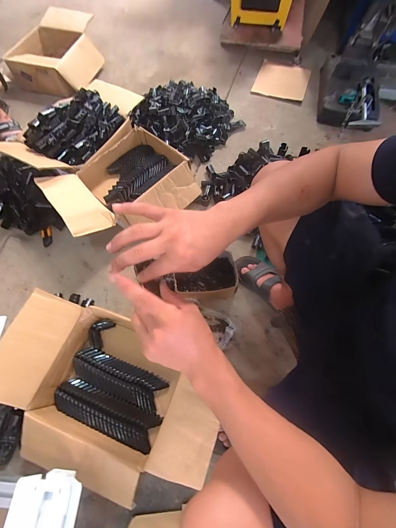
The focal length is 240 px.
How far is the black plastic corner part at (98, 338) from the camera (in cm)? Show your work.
Opposite edges: (110, 319), (93, 347)
Real size ≈ 9.9 cm
Size in the image = sqrt((110 - 93)^2 + (347 - 319)^2) = 33 px
Distance from the camera = focal length * real size / size in the image = 240 * 9.9 / 33 = 72.0 cm
